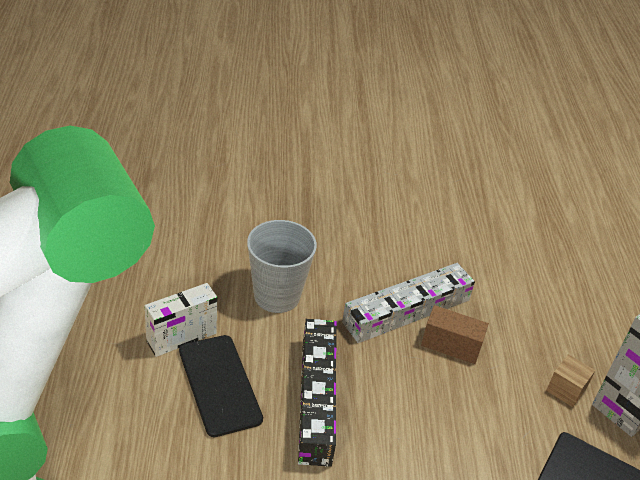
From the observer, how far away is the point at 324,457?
101.3cm

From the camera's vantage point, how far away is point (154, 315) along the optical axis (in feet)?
3.533

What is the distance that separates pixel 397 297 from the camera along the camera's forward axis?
1.184 metres

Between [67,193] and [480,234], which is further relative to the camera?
[480,234]

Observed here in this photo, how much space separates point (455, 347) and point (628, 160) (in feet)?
1.957

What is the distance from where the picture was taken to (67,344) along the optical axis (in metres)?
1.121

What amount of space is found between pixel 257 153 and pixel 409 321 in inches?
16.61

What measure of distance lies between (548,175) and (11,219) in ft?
3.429

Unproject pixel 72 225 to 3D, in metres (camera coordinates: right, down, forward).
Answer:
(-0.178, -0.010, 0.634)

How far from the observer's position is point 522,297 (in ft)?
4.144

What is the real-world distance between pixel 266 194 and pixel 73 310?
68.5cm

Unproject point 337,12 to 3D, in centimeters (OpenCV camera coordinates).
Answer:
(3.6, -47.2, 182.9)

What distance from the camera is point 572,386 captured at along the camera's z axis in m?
1.108

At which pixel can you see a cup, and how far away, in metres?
[281,250], 1.209 metres

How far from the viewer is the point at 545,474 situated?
40.66 inches

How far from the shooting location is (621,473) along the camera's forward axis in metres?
1.044

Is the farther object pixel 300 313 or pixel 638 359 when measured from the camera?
pixel 300 313

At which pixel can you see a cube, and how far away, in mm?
[570,380], 1106 mm

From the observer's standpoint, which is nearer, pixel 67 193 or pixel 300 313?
pixel 67 193
